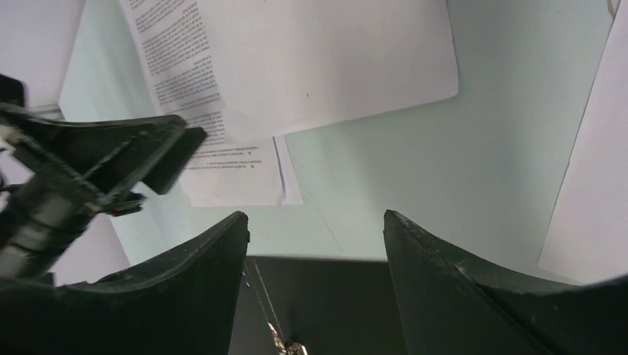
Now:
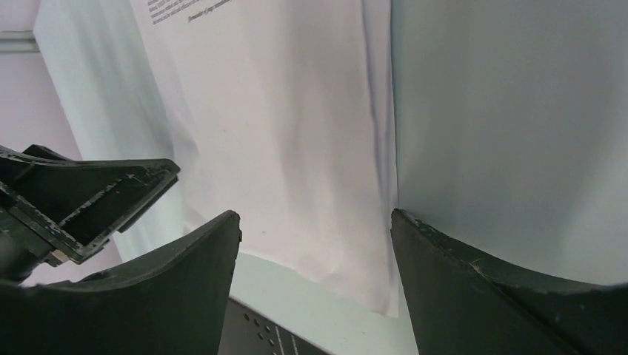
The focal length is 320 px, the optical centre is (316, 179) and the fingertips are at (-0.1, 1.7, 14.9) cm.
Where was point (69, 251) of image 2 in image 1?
[93, 201]
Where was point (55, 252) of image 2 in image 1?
[87, 203]
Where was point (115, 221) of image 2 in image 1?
[130, 173]
